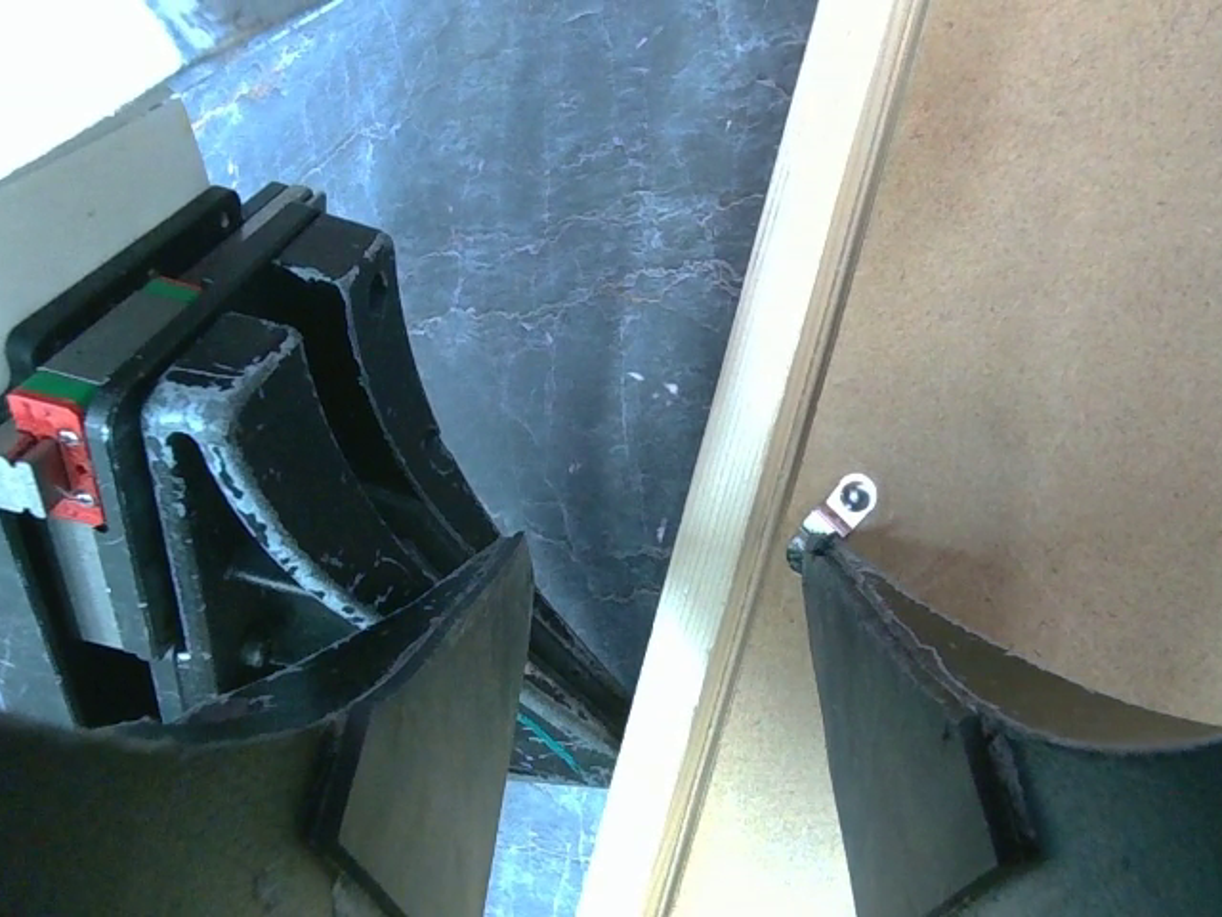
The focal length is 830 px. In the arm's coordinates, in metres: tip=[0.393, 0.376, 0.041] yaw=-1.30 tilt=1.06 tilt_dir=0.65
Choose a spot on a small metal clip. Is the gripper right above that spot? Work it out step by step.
Small metal clip: pixel (839, 514)
Spot straight below the gripper: (695, 551)
Error right in the picture ~ 0.026 m
Error up in the picture ~ 0.006 m
Picture right, in the arm's axes = (cos(yaw), sin(yaw)) = (cos(-1.30), sin(-1.30)) = (0.267, -0.964)
Picture up, in the arm's axes = (-sin(yaw), cos(yaw)) = (0.964, 0.267)
Move = error right * picture right + error up * picture up = 0.026 * (0.267, -0.964) + 0.006 * (0.964, 0.267) = (0.013, -0.023) m
New position = tip + move = (0.393, 0.376) + (0.013, -0.023) = (0.406, 0.353) m
Distance to move = sqrt(0.013**2 + (-0.023)**2) = 0.026 m
Lined up (within 0.02 m)? 0.026 >= 0.02, so no
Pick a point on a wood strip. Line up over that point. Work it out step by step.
Wood strip: pixel (760, 467)
Spot straight below the gripper: (695, 551)
Error right in the picture ~ 0.014 m
Error up in the picture ~ 0.015 m
Picture right, in the arm's axes = (cos(yaw), sin(yaw)) = (cos(-1.30), sin(-1.30)) = (0.267, -0.964)
Picture up, in the arm's axes = (-sin(yaw), cos(yaw)) = (0.964, 0.267)
Move = error right * picture right + error up * picture up = 0.014 * (0.267, -0.964) + 0.015 * (0.964, 0.267) = (0.018, -0.009) m
New position = tip + move = (0.393, 0.376) + (0.018, -0.009) = (0.411, 0.367) m
Distance to move = sqrt(0.018**2 + (-0.009)**2) = 0.02012 m
Already lined up (within 0.02 m)? 0.02012 >= 0.02, so no
